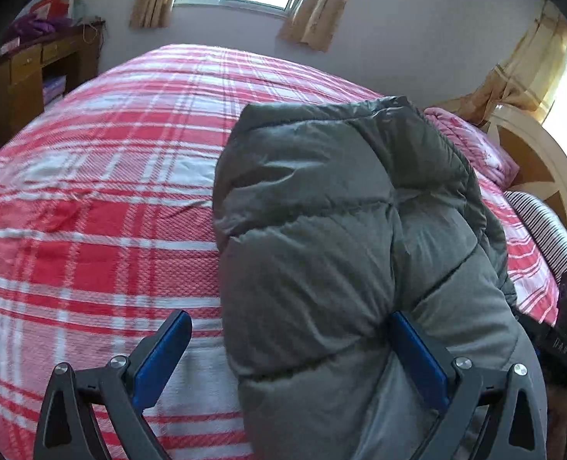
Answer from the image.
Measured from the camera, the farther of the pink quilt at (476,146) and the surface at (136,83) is the pink quilt at (476,146).
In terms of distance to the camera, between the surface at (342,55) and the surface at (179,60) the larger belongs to the surface at (342,55).
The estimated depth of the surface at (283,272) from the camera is 8.6 centimeters.
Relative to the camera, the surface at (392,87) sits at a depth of 175.0 centimeters.
